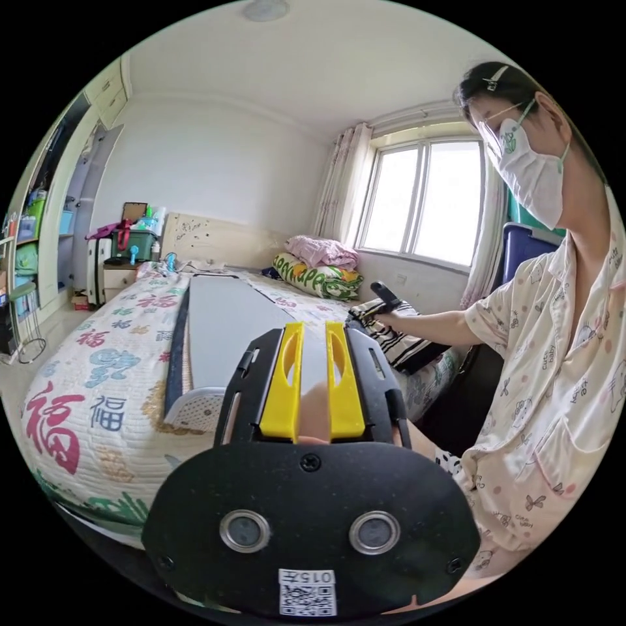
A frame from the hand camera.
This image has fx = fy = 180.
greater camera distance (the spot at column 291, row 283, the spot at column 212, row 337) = The spot at column 291, row 283.
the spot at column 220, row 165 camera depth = 2.11 m.
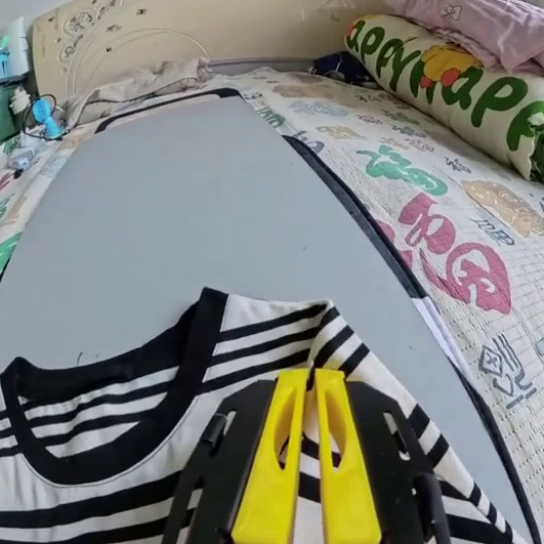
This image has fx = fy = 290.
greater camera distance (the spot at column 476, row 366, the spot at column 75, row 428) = The spot at column 476, row 366.
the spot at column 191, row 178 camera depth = 0.53 m.
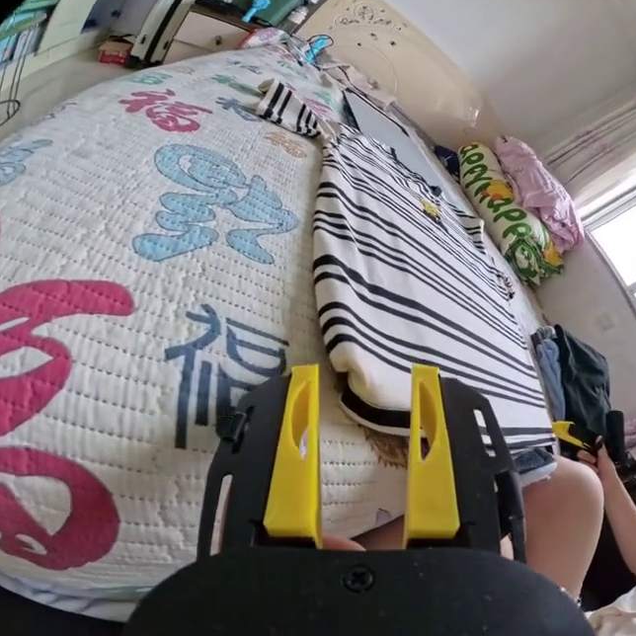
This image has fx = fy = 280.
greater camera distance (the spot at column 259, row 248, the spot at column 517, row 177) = The spot at column 517, row 177.
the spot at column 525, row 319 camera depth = 1.05 m.
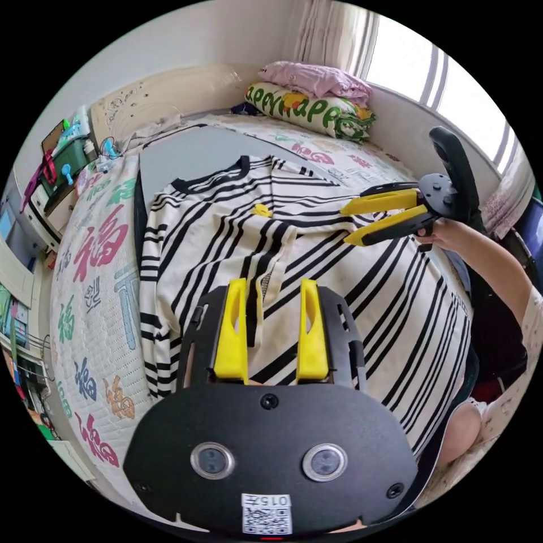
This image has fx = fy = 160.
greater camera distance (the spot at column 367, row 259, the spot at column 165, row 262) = The spot at column 367, row 259.
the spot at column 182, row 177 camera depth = 0.44 m.
